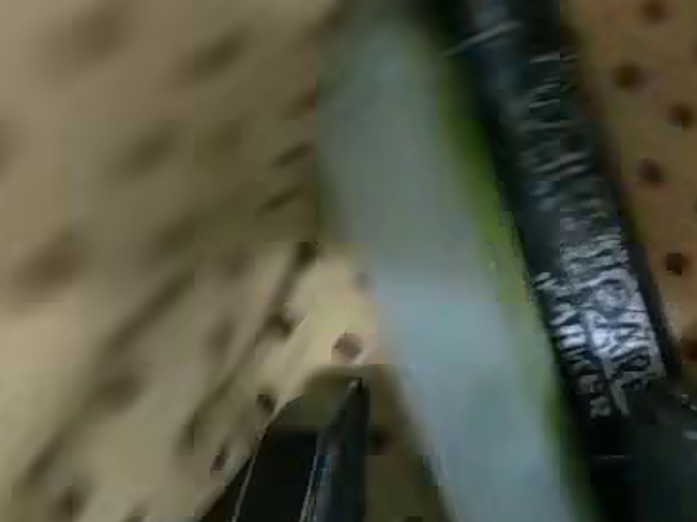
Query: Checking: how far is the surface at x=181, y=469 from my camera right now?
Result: 8.2 cm
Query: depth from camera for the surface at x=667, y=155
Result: 9.8 cm
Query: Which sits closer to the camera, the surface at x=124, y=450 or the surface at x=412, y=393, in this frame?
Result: the surface at x=124, y=450
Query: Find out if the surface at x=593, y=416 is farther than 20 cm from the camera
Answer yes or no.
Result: no
